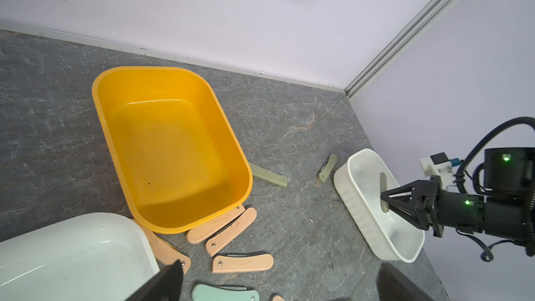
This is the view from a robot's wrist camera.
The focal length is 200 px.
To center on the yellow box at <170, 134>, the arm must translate left.
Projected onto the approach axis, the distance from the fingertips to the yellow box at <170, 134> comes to 0.272 m.
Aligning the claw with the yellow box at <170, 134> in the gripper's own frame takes 0.180 m left and 0.030 m down.
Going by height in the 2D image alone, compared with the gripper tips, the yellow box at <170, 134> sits higher.
